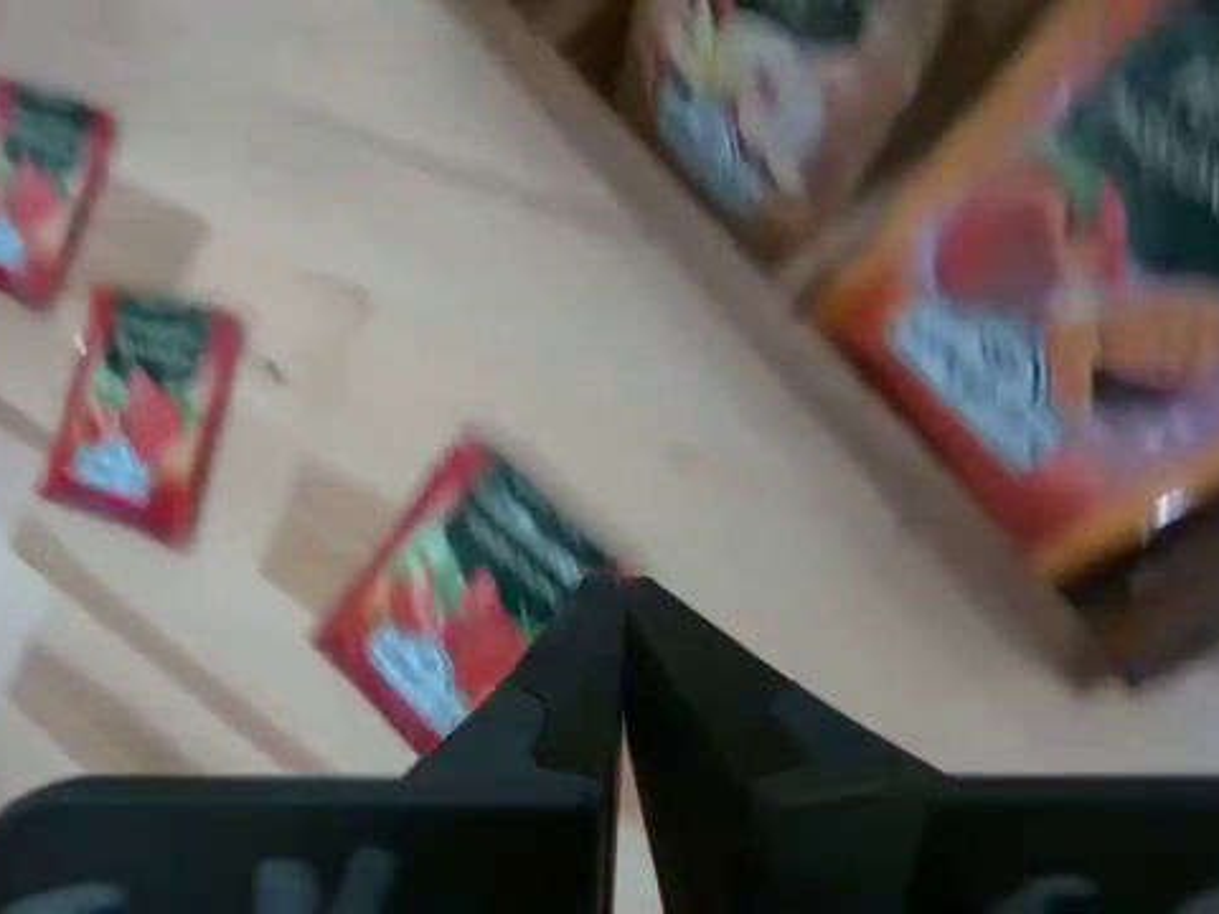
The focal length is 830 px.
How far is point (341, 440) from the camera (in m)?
0.236
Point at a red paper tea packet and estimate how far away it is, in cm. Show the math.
Location: (133, 453)
Edges: (114, 517), (173, 299)
Span in the image = sqrt((173 - 114)**2 + (517 - 299)**2) = 226 px
Actual span ~ 7.2 cm
Distance from the camera = focal length * actual span / span in the image = 830 * 7.2 / 226 = 26.4 cm
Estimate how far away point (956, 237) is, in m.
0.138
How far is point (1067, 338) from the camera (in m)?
0.129
